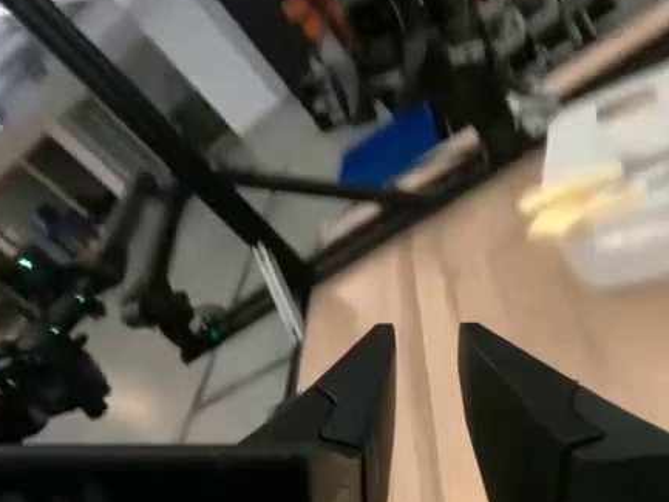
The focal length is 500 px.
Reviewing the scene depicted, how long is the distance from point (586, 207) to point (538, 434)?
352 mm

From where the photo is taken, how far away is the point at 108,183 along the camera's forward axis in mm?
5117

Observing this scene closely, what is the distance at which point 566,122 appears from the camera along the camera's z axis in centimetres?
48.1

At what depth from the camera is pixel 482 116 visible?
626 mm

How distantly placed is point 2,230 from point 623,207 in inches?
225.22

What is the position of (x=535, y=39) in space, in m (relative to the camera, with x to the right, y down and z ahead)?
(0.813, -0.857, 1.972)

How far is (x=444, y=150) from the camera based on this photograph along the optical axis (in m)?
0.77

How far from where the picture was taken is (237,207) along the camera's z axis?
2.307 feet

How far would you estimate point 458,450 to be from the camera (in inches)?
15.88

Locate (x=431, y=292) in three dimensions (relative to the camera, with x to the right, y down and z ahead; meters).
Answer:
(0.112, 0.048, 0.566)

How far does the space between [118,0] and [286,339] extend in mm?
4802

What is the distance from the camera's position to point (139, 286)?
2.542 feet

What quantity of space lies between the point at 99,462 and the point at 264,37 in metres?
4.41

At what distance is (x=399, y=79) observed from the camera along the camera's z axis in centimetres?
46.7

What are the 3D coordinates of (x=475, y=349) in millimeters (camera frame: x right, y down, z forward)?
(26, 18, 89)

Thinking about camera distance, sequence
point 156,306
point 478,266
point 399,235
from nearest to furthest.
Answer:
point 478,266
point 399,235
point 156,306

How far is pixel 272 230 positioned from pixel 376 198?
6.19 inches

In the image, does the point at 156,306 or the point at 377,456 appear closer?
the point at 377,456

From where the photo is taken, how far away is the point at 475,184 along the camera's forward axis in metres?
0.66

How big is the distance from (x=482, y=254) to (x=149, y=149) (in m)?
0.43

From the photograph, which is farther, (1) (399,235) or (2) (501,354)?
(1) (399,235)

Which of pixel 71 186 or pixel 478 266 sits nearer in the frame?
pixel 478 266

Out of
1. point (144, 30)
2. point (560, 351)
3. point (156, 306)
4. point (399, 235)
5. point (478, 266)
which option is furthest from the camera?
point (144, 30)
